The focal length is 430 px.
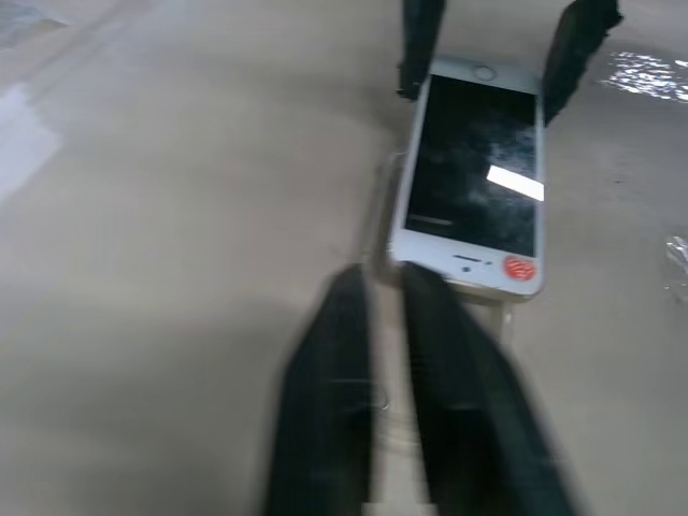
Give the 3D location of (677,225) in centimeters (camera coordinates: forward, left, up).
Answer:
(18.3, -14.6, 1.5)

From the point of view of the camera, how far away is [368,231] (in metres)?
0.178

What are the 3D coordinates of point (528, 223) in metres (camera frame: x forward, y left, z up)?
(0.162, -0.071, 0.014)

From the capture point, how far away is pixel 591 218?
0.185 m

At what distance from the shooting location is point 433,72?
0.196m

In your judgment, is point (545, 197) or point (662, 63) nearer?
point (545, 197)

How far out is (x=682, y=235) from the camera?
0.180 metres

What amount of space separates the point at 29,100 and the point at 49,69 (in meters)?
0.028

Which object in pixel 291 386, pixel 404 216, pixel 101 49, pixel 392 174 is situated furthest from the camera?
pixel 101 49

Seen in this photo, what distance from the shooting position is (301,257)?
0.168m

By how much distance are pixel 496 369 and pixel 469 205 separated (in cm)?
10.9

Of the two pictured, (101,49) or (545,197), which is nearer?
(545,197)

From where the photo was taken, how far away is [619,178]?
19.9 cm

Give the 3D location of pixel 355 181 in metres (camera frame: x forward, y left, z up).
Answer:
(0.194, -0.005, 0.036)

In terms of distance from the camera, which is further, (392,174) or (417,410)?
(392,174)

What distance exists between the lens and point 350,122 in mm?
216

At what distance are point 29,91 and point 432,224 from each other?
220mm

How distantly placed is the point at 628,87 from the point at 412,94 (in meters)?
0.140

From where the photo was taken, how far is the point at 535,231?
6.30 inches

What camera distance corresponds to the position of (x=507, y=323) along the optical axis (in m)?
0.153

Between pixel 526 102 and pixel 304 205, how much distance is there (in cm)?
11.0

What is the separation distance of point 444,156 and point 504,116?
3.7 cm

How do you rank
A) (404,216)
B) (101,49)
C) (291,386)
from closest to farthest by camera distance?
(291,386), (404,216), (101,49)
